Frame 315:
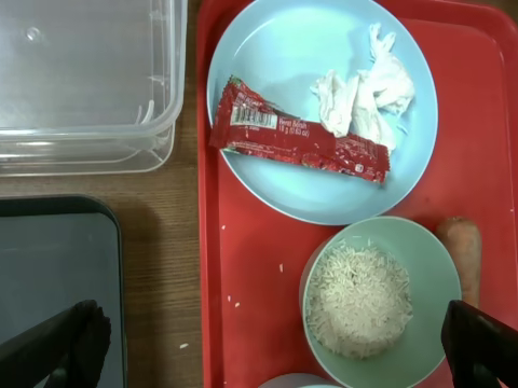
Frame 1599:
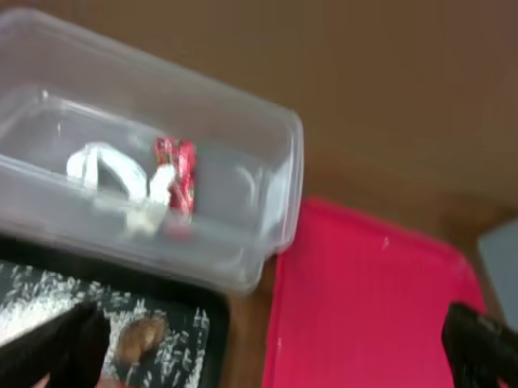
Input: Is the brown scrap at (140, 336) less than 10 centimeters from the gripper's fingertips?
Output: no
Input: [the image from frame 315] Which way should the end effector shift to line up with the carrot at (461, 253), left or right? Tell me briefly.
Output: For the carrot at (461, 253), it's right.
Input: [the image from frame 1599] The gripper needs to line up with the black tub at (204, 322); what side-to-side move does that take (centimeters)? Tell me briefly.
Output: Estimate: 6.7 centimeters left.
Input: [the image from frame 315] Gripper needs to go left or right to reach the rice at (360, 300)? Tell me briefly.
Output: Pretty sure it's right.
